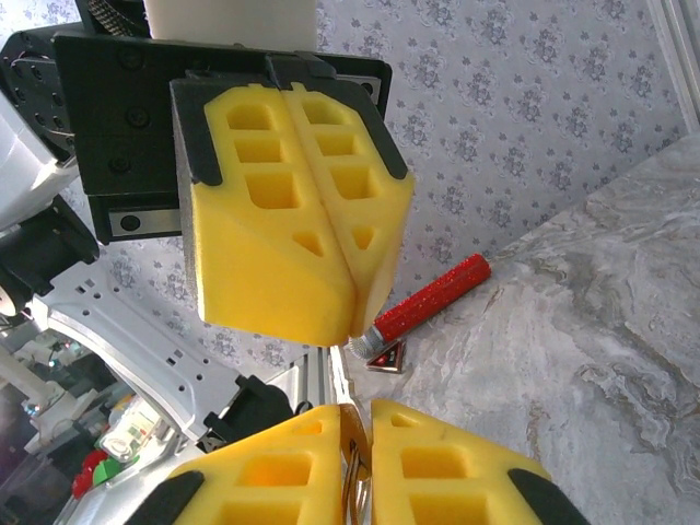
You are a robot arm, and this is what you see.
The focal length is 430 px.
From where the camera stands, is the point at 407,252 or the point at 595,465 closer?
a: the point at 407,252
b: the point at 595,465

b

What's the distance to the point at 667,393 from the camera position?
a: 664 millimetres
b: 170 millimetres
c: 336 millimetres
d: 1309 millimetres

c

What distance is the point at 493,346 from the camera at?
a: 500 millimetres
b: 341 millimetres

a

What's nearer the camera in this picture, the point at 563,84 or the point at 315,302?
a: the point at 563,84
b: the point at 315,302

b

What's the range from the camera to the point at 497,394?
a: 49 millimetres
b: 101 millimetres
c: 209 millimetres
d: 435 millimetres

d

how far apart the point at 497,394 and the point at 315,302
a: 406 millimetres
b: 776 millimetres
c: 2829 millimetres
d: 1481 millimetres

a

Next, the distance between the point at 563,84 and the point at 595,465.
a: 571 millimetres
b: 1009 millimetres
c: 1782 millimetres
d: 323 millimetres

a

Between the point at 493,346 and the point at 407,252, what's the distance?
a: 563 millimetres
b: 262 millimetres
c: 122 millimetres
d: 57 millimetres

b

